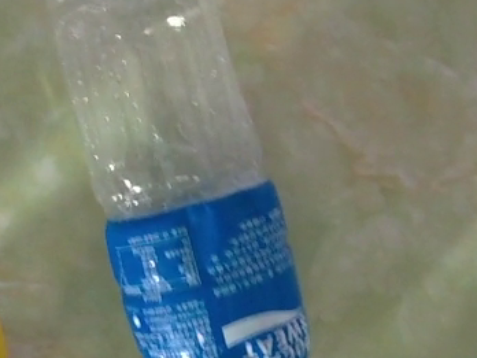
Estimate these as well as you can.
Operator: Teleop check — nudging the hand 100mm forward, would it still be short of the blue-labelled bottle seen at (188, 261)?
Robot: no
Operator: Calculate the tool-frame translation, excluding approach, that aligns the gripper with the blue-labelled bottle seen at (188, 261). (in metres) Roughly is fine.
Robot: left: 0.03, down: 0.05
